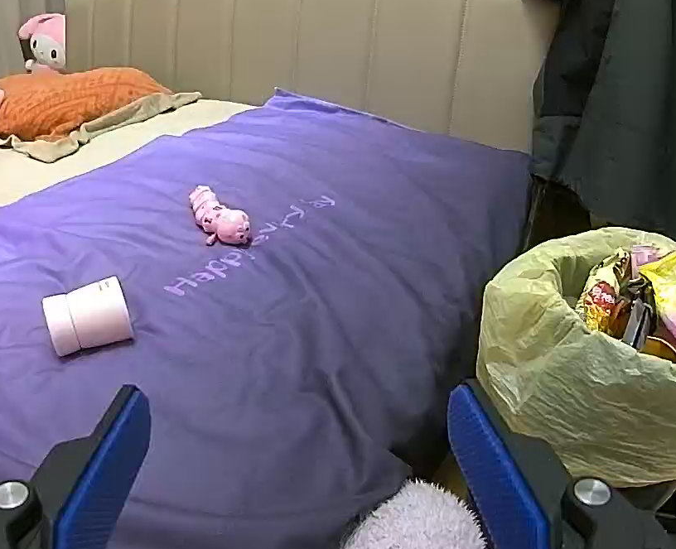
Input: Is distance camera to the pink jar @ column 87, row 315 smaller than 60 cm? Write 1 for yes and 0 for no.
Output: 1
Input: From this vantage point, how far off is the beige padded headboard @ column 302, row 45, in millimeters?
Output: 1042
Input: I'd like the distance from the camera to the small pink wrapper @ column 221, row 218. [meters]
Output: 0.531
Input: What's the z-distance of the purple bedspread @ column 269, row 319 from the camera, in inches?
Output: 16.5
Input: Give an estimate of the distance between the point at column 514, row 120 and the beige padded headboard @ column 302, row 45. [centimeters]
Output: 48.6
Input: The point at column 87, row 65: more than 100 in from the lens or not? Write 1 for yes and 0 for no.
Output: 0
